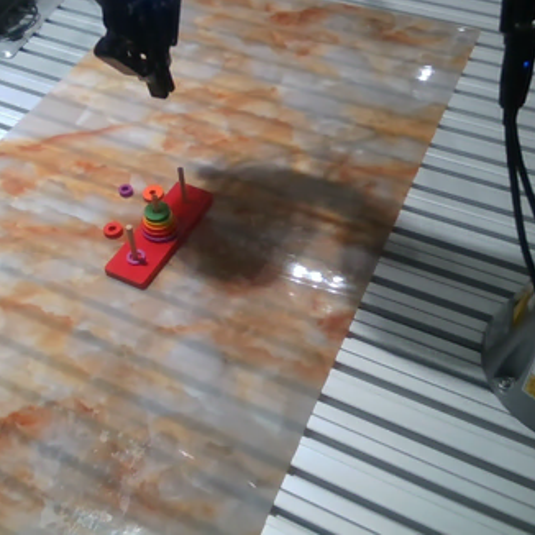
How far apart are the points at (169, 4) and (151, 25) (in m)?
0.044
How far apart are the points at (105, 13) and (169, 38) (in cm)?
9.3
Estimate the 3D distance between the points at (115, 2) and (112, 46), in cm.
4.2
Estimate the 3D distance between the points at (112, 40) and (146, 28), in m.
0.040
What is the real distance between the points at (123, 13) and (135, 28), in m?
0.022
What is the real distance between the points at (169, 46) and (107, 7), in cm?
9.5
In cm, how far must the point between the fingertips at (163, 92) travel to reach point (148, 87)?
3.0
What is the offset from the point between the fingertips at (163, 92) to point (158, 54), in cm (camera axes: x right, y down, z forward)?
-0.2, -3.6, -2.4
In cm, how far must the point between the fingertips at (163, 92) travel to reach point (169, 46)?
5.3
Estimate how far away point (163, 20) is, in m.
0.782
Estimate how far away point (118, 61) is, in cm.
74.6
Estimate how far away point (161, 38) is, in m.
0.791
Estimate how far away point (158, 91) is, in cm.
81.8
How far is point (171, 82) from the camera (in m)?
0.832
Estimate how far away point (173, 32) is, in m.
0.810
